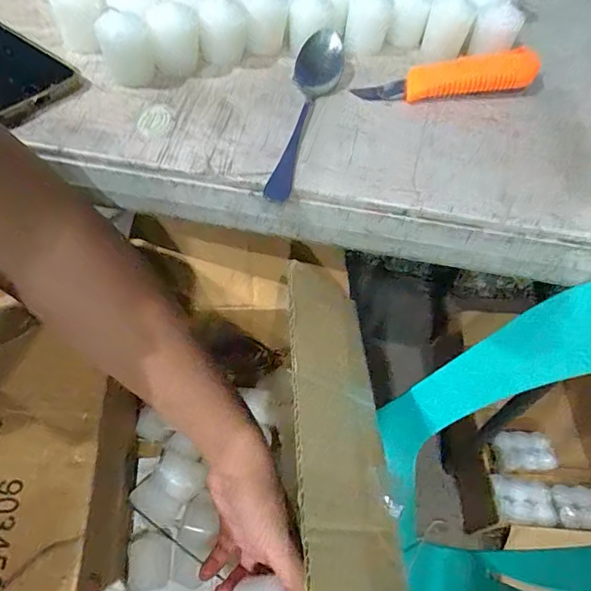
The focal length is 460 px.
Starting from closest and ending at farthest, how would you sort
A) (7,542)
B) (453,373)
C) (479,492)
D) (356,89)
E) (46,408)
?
(7,542), (46,408), (356,89), (453,373), (479,492)

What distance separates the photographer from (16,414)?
311 mm

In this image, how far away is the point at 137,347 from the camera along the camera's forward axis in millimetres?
305

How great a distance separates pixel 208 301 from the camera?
1.278 feet

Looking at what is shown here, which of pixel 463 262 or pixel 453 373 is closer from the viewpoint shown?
pixel 463 262

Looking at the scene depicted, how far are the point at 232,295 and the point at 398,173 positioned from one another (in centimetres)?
16.7

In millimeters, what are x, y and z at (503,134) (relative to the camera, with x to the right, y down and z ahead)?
(160, -124, 357)

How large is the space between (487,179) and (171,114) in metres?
0.232

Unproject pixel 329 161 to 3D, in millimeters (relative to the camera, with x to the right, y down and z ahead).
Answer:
(24, -94, 324)

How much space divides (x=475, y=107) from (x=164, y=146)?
25.3cm

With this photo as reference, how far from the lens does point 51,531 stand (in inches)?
11.08

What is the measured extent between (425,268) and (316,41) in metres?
0.915

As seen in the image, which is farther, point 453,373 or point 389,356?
point 389,356

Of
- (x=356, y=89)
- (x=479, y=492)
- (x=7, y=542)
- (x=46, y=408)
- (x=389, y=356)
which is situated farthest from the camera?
(x=389, y=356)

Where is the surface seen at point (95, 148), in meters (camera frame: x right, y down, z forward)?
(-0.137, -0.101, 0.316)

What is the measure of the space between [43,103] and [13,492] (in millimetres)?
262

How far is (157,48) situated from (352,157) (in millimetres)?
176

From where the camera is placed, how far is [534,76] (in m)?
0.399

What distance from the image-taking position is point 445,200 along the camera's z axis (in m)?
0.312

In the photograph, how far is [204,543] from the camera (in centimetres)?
41.7

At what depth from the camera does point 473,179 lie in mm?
325

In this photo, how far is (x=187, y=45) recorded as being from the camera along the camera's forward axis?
0.366m

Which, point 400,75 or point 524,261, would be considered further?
point 400,75
